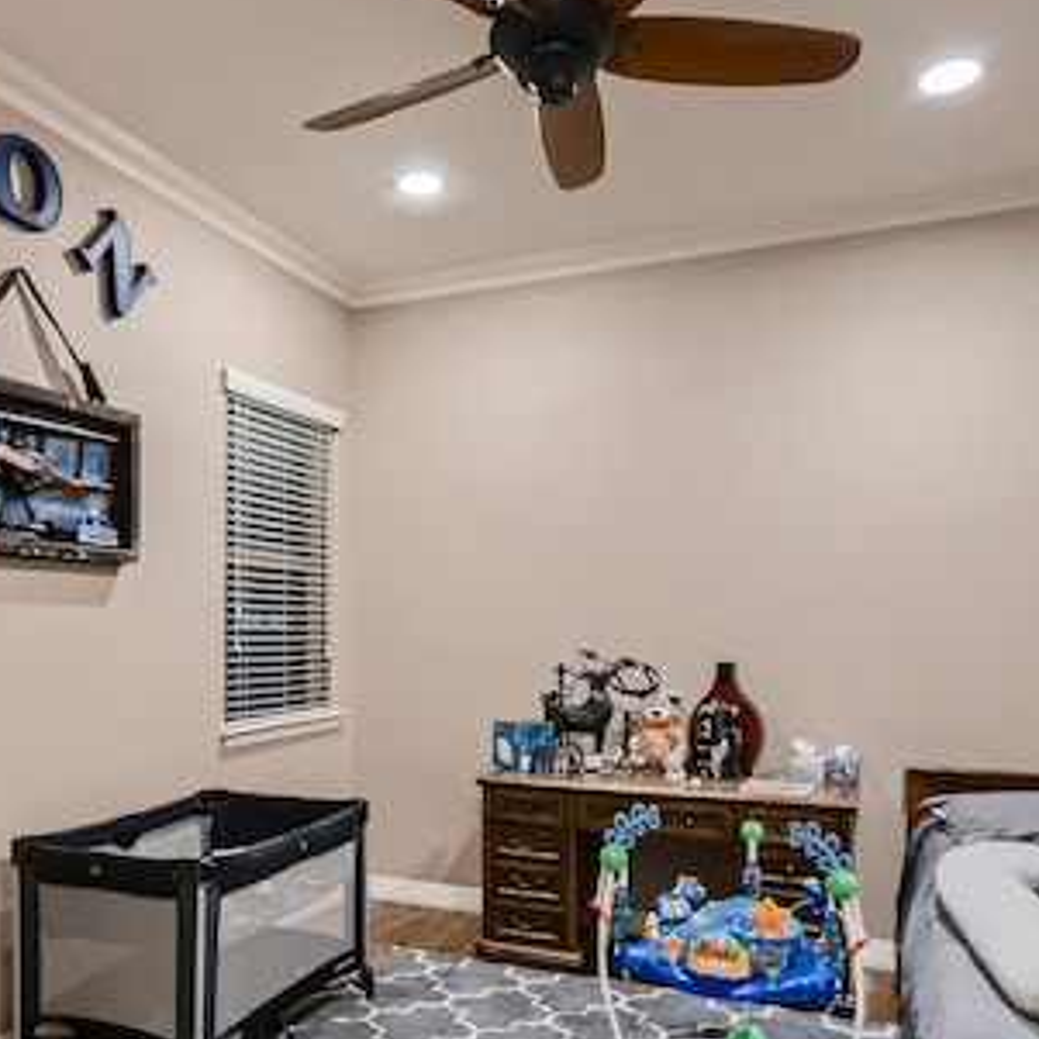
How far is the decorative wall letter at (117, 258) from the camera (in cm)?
327.5
